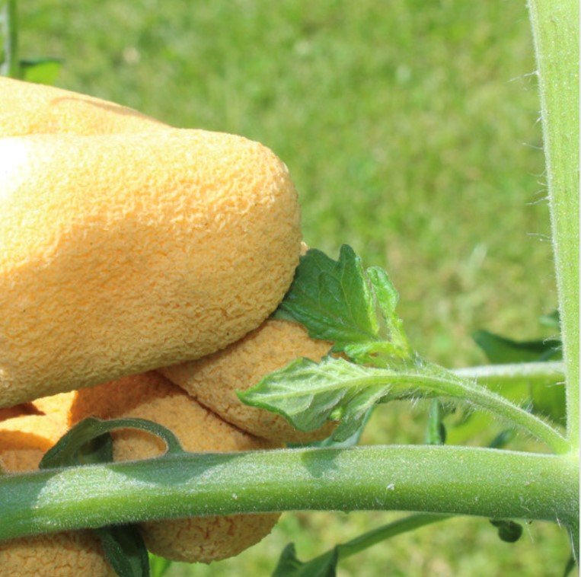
To fit around the small leaflet at pixel column 347, row 307, the fingers should spread 0.012m.
Judging from the image, the green leaf at pixel column 372, row 388 is about 0.041m long.
Measured in 3D, the distance from the small leaflet at pixel column 347, row 307 to the green leaf at pixel column 372, row 388 is 0.013m.
